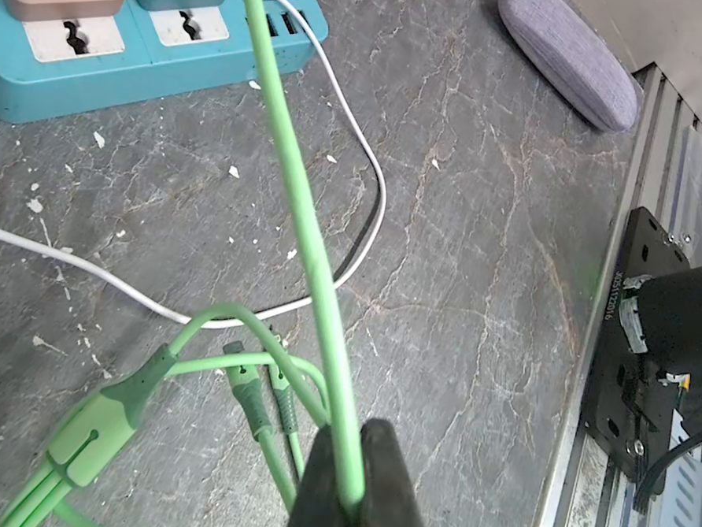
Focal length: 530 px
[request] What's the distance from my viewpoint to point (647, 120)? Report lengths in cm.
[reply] 51.9 cm
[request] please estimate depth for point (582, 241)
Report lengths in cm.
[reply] 40.1 cm
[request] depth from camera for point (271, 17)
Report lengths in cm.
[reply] 25.4 cm
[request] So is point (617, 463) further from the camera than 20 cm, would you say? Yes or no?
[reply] yes
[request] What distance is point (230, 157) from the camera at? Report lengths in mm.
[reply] 259 mm
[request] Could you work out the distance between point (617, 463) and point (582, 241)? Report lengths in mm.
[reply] 138 mm
